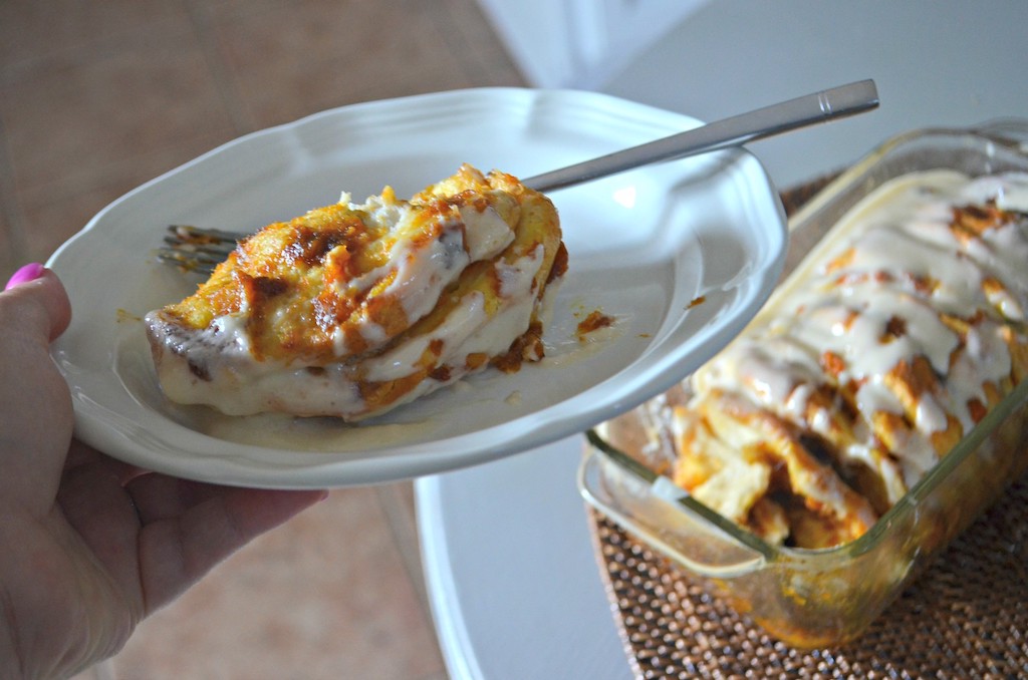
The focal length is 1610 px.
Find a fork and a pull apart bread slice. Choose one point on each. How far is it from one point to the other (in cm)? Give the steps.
Fork: pixel (671, 146), depth ≈ 44.6 cm
Pull apart bread slice: pixel (367, 301), depth ≈ 40.2 cm
Offset in the image plane ≈ 9.1 cm
Depth offset = 44.6 - 40.2 = 4.4 cm
Total distance = sqrt(offset in the image plane^2 + depth offset^2) = sqrt(9.1^2 + 4.4^2) = 10.1 cm
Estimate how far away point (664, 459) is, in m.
0.506
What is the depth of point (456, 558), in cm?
51.5
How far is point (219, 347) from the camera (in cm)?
40.3
